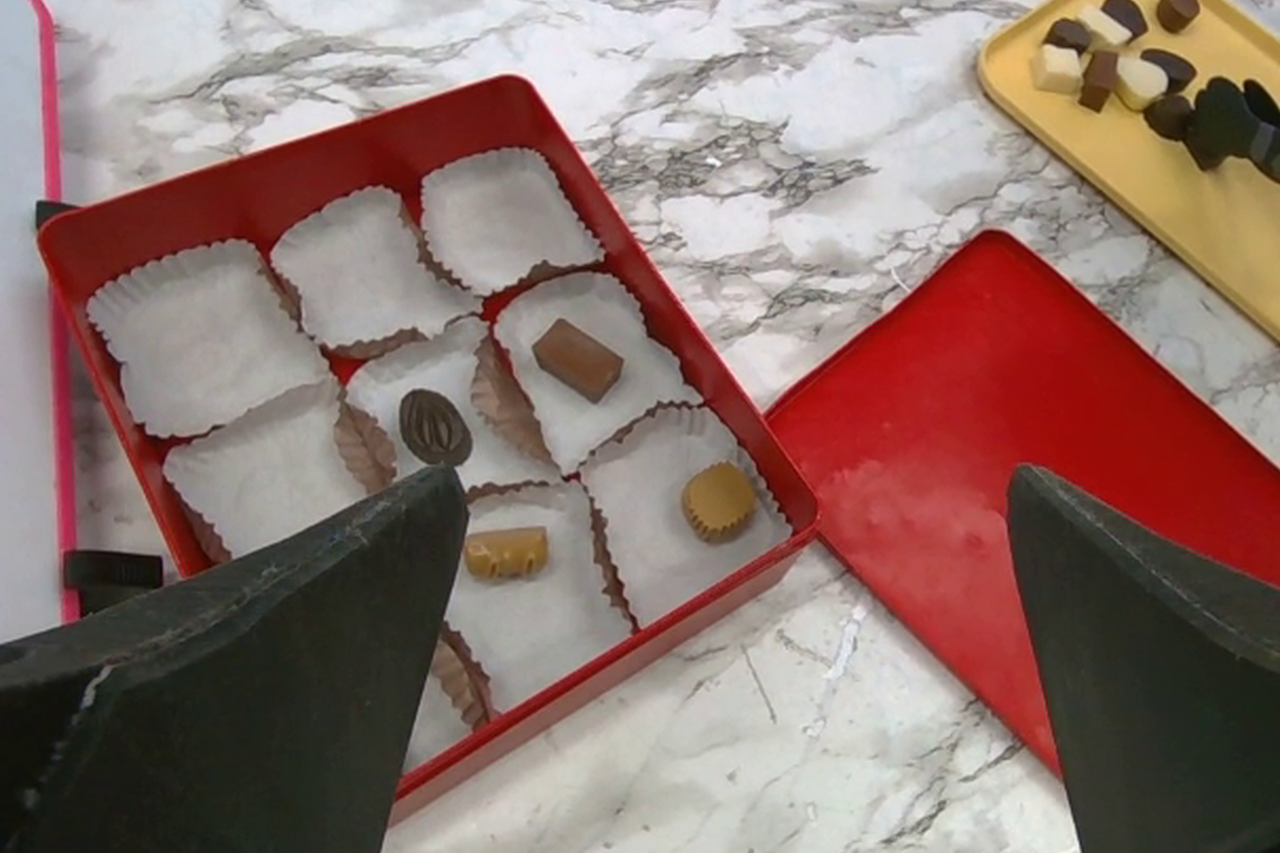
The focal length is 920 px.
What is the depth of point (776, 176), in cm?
49.3
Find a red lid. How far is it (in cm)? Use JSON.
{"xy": [995, 378], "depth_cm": 45.7}
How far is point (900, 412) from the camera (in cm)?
43.6
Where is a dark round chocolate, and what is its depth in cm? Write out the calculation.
Location: (436, 433)
Endpoints: (408, 392), (455, 463)
Size in pixels = sqrt((455 - 408)^2 + (463 - 392)^2) = 85 px
True size ≈ 3.6 cm
Distance = focal length * true size / size in pixels = 920 * 3.6 / 85 = 39.0 cm
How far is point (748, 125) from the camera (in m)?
0.506
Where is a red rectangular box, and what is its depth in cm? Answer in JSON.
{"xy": [243, 199], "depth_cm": 37.7}
